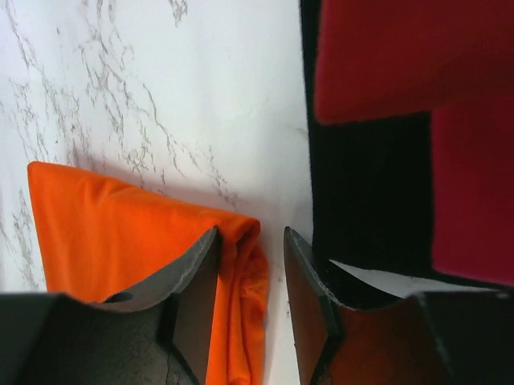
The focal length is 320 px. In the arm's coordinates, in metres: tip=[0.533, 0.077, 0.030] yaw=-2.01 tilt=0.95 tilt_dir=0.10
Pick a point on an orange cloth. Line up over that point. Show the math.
Orange cloth: at (108, 232)
Spot straight below the gripper: (252, 236)
Gap right in the picture: about -0.110 m
Gap up in the picture: about -0.010 m
Picture right, in the arm's axes = (cos(yaw), sin(yaw)) = (cos(-2.01), sin(-2.01)) = (-0.425, -0.905)
Picture up, in the arm's axes = (-sin(yaw), cos(yaw)) = (0.905, -0.425)
Move = gap right * picture right + gap up * picture up = -0.110 * (-0.425, -0.905) + (-0.010) * (0.905, -0.425) = (0.038, 0.104) m
Goal = tip + move = (0.533, 0.077) + (0.038, 0.104) = (0.571, 0.181) m
Distance to move = sqrt(0.038^2 + 0.104^2) = 0.111 m
Lined up before the move (within 0.02 m)? 0.111 >= 0.02, so no
